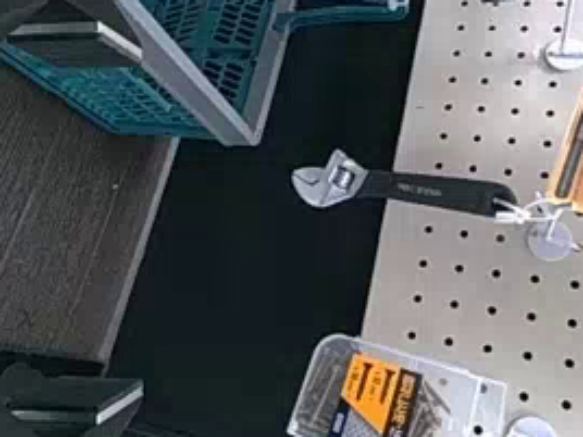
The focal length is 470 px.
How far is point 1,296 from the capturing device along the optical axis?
0.423m

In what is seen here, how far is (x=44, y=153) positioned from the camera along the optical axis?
0.445 m

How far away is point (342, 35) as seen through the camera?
20.47 inches

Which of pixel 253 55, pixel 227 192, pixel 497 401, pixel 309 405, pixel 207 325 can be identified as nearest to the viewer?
pixel 309 405

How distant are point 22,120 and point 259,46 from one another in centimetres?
20.5

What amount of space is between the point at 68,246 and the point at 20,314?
0.226 ft

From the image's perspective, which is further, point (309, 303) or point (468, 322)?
point (309, 303)

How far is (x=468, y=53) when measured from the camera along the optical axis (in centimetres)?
42.1

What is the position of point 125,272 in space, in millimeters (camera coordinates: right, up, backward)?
(-172, -57, -527)

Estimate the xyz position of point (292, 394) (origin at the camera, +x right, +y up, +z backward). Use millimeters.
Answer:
(2, -151, -408)

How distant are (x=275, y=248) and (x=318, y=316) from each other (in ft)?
0.272

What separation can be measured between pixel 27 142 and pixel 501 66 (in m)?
0.415

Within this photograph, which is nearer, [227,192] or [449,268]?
[449,268]

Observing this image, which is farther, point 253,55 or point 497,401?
point 253,55

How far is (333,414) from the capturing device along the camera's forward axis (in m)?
0.273

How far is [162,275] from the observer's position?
511 millimetres

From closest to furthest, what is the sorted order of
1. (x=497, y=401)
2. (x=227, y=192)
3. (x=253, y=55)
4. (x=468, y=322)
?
(x=497, y=401), (x=468, y=322), (x=253, y=55), (x=227, y=192)

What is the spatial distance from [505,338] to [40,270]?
1.306 ft

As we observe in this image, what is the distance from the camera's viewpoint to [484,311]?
346 mm

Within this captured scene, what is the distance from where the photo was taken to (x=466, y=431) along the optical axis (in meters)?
0.251

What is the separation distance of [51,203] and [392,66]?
1.147ft

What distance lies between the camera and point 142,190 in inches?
21.29

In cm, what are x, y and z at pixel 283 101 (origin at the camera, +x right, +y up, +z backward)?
(-0.6, 12.9, -52.6)
